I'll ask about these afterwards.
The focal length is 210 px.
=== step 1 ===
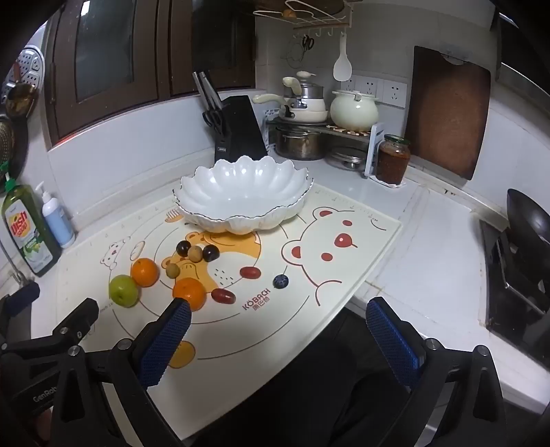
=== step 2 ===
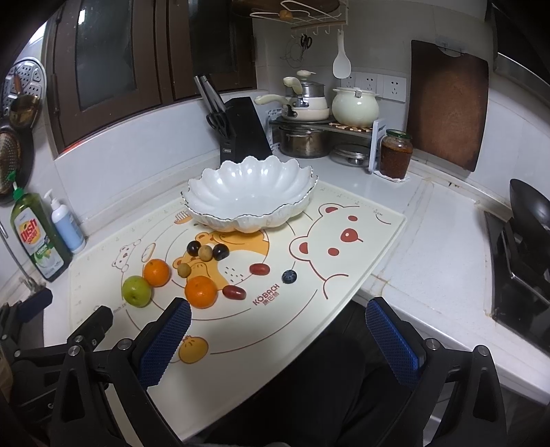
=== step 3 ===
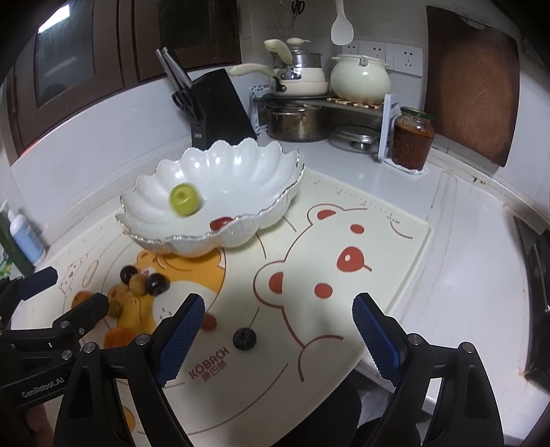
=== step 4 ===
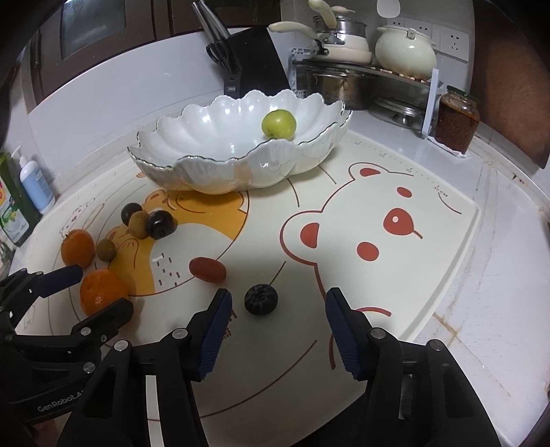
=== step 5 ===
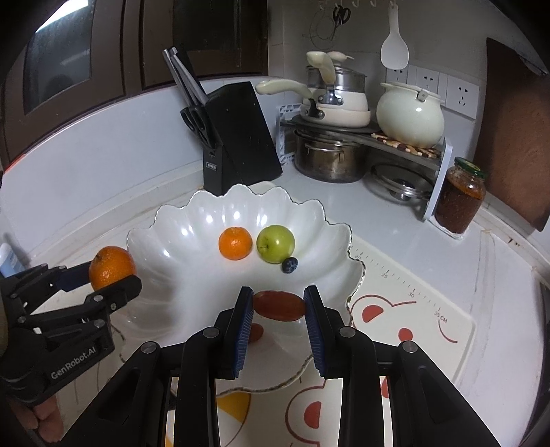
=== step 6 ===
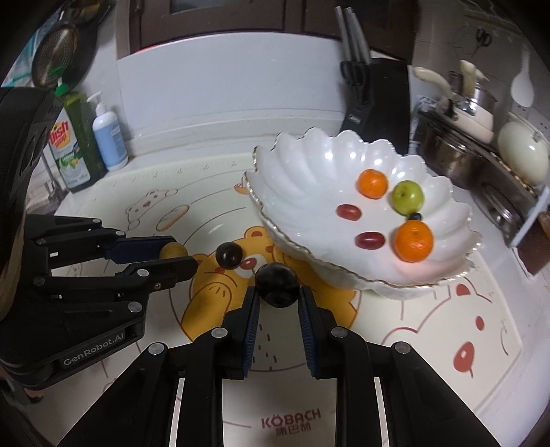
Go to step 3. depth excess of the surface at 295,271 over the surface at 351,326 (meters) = 0.055
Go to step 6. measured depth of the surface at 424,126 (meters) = 0.410
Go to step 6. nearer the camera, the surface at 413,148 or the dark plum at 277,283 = dark plum at 277,283
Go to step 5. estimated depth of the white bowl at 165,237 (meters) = 0.276
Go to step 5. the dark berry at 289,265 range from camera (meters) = 0.256
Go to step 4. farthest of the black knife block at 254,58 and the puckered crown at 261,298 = black knife block
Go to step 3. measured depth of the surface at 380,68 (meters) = 0.344
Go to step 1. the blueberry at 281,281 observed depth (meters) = 0.286
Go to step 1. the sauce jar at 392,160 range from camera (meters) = 0.521
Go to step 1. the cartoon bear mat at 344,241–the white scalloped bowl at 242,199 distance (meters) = 0.241
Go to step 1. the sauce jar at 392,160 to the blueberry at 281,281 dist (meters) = 0.490
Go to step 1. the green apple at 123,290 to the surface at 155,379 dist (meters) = 0.240
